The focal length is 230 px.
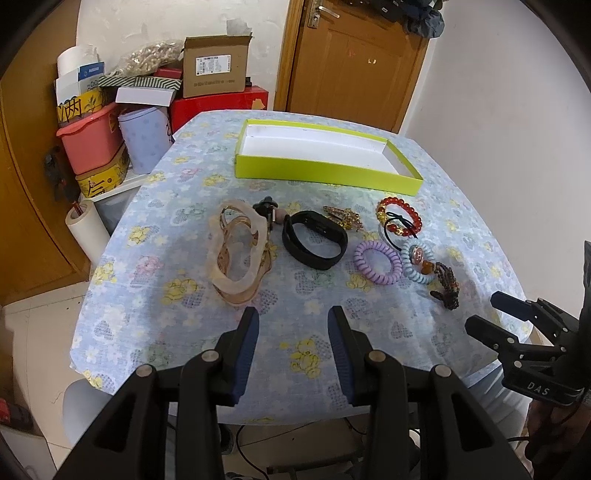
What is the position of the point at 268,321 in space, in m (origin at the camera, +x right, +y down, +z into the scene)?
(-0.018, 0.051, 0.165)

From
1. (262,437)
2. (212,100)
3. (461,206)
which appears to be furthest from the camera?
(212,100)

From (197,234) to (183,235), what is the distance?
1.4 cm

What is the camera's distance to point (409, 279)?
0.690 feet

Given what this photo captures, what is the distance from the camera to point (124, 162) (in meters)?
0.657

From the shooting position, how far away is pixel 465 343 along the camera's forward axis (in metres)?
0.166

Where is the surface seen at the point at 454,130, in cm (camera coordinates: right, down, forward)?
(99.0, -75.5, 97.2)

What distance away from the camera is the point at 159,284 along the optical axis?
0.169m

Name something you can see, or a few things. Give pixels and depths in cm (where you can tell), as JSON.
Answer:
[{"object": "black band", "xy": [314, 239]}, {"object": "wooden door", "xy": [354, 62], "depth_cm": 82.8}, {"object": "pink bin", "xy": [89, 141]}, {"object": "paper roll", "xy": [85, 229]}, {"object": "empty lime-green box", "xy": [324, 173], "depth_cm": 28.0}, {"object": "gold clip", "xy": [344, 218], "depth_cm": 25.1}]

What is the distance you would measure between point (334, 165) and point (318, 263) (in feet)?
0.474

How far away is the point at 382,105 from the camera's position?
43.31 inches

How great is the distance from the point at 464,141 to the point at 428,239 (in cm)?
126.8

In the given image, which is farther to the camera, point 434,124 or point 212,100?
point 434,124

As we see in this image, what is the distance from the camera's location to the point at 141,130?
566 mm

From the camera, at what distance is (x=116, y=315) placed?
0.465 feet

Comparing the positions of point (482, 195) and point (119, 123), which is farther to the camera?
point (482, 195)

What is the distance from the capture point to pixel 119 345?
127 millimetres

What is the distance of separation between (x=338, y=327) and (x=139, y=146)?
86.7 cm
